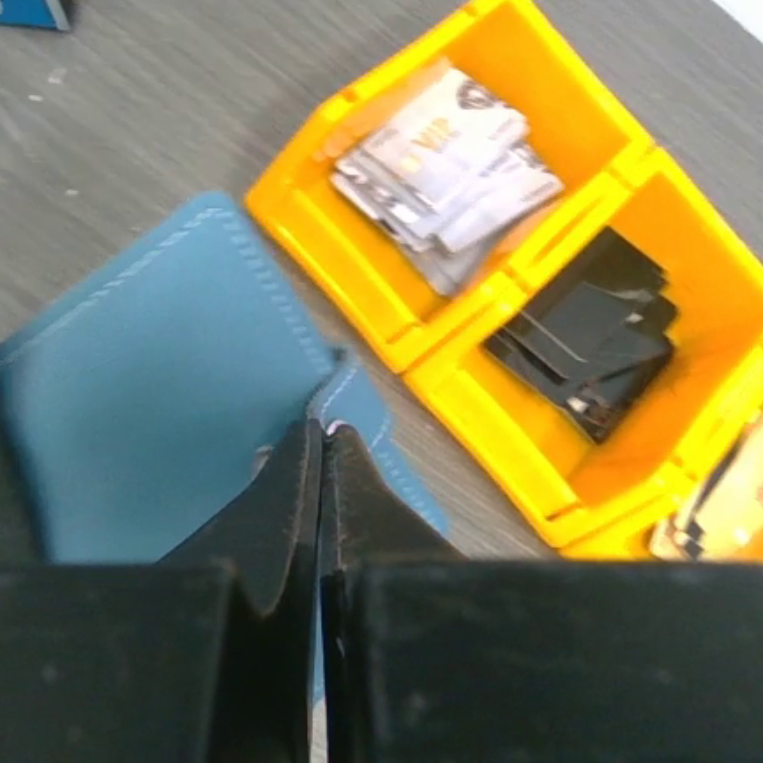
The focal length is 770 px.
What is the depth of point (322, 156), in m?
0.384
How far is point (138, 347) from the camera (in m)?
0.137
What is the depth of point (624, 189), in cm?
38.8
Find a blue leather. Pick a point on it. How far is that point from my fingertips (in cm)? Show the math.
Where the fingertips would meet: pixel (317, 441), depth ≈ 14.9 cm
Blue leather: pixel (163, 373), depth ≈ 13.9 cm
Ahead = object depth - fingertip depth = 13.9 - 14.9 = -1.0 cm
Right of the fingertips ≈ -2.8 cm
Down from the fingertips ≈ -1.4 cm
Straight-line distance = sqrt(ahead^2 + right^2 + down^2) = sqrt((-1.0)^2 + (-2.8)^2 + (-1.4)^2) = 3.3 cm
